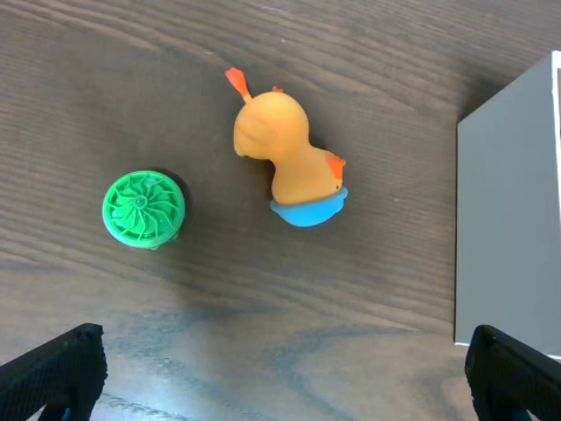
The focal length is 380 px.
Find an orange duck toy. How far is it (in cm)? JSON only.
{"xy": [271, 126], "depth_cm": 25.1}
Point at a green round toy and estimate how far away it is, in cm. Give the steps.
Location: (144, 198)
Opposite edges: (102, 209), (185, 209)
Span in pixels = 185 - 102 = 83 px
Physical span ≈ 5.2 cm
Distance from the camera = focal length × physical span / span in pixels = 380 × 5.2 / 83 = 23.8 cm
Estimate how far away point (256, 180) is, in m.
0.291
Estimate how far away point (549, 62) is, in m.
0.233
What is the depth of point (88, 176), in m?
0.270
